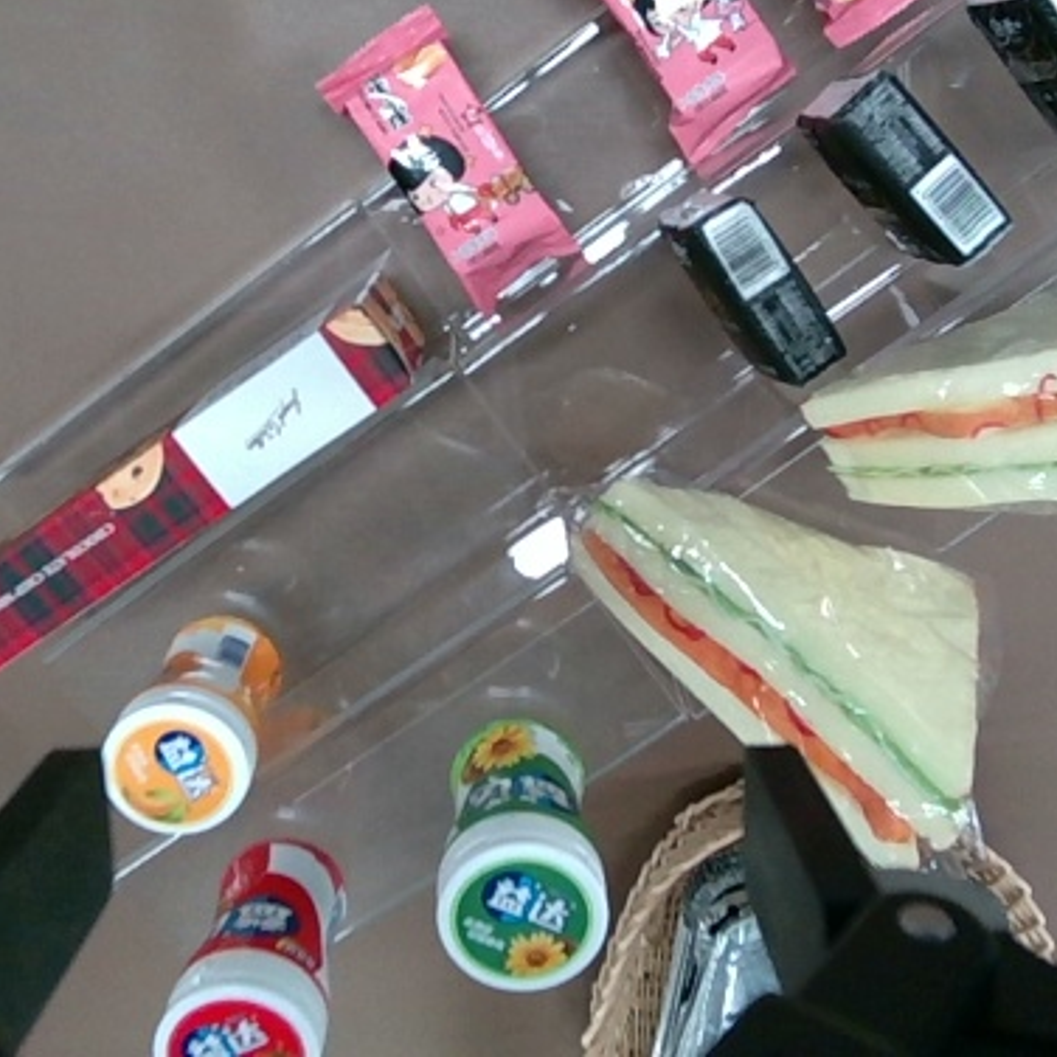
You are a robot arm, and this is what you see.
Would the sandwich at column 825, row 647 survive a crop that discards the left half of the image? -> yes
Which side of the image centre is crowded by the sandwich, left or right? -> right
